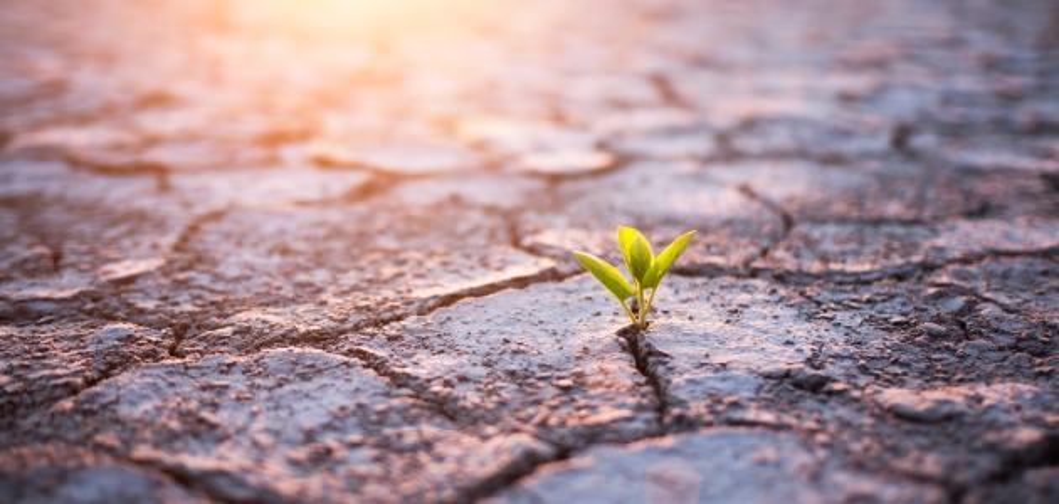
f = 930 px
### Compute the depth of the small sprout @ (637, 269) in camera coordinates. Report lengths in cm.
Approximately 41.8 cm.

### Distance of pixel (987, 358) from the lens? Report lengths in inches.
Somewhere near 15.9 in.

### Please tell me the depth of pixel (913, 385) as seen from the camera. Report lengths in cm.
Depth: 38.4 cm.

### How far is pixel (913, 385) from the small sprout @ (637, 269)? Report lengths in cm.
Straight line: 12.4 cm.

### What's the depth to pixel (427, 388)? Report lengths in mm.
That's 390 mm.

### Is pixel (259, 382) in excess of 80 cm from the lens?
no

